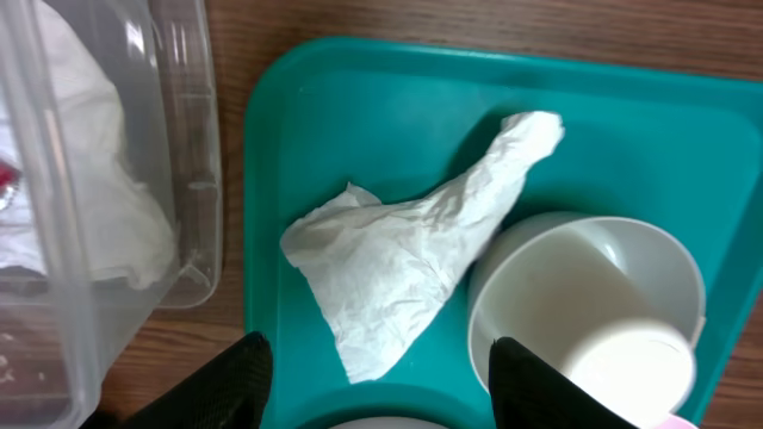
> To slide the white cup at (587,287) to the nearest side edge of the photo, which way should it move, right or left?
right
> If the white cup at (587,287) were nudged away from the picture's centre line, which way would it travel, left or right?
right
